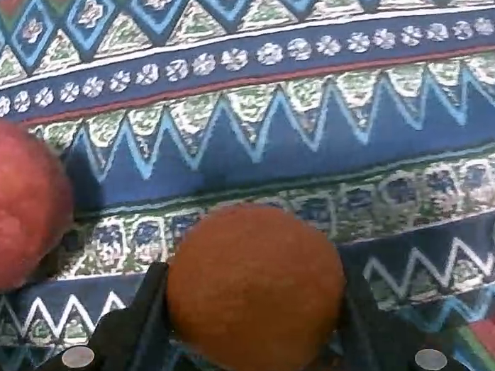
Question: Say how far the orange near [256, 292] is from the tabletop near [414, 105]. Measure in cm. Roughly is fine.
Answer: 13 centimeters

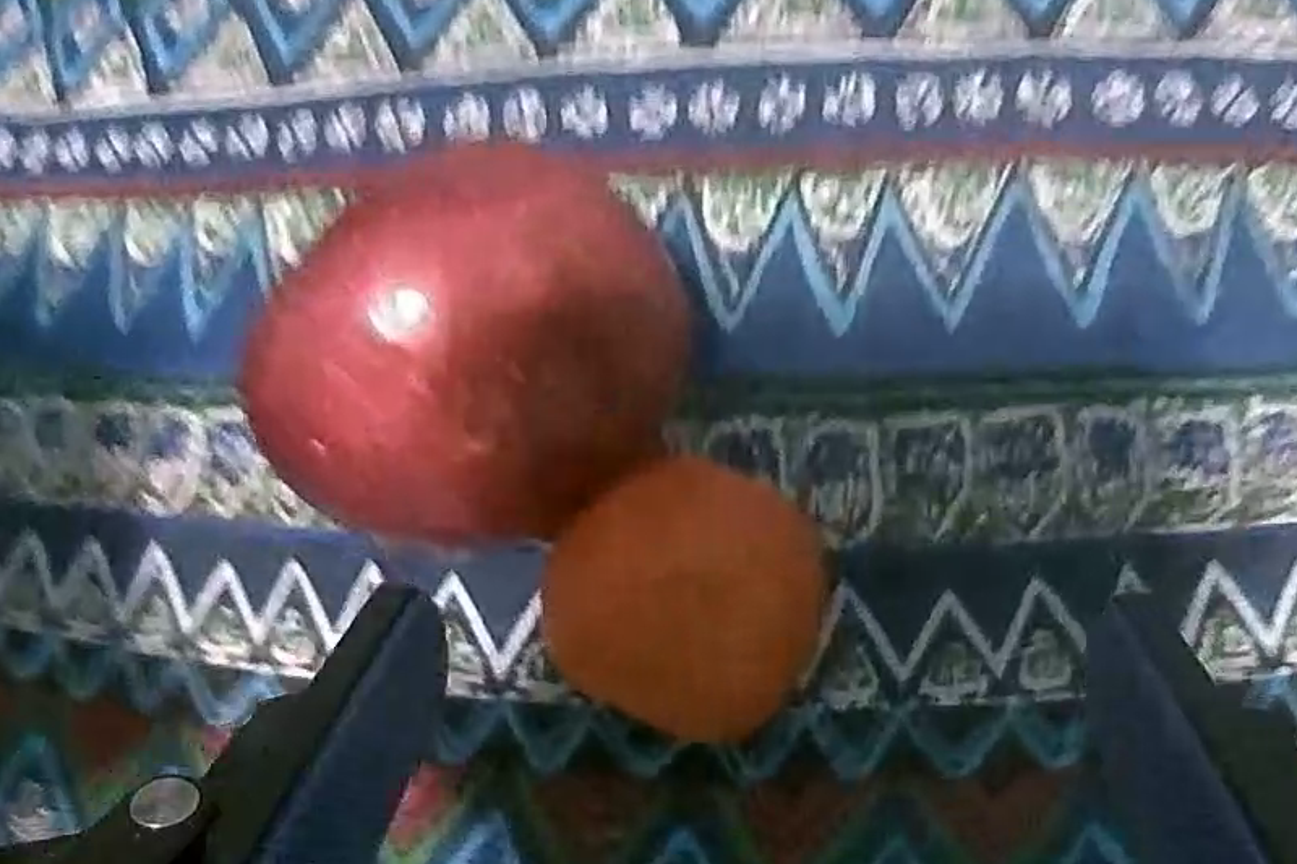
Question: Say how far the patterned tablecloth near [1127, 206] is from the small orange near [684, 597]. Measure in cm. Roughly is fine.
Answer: 12 centimeters

